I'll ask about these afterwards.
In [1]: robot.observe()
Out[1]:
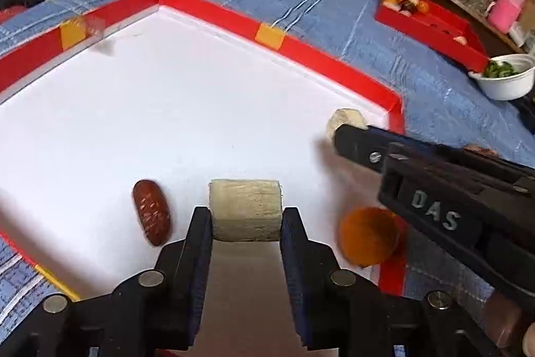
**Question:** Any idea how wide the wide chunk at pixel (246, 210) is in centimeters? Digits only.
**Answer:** 2.7

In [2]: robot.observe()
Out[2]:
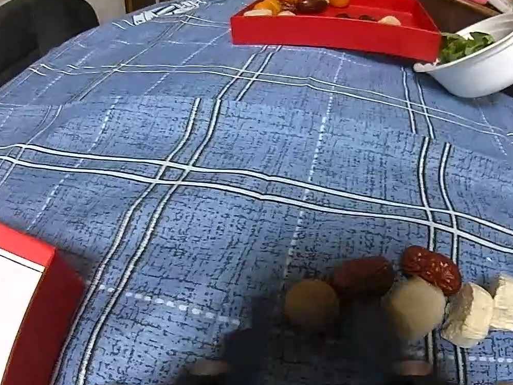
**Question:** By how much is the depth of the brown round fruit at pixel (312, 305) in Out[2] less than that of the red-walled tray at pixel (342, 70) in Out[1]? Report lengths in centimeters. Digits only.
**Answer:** 16.6

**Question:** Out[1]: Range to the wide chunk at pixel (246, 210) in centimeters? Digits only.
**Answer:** 11.4

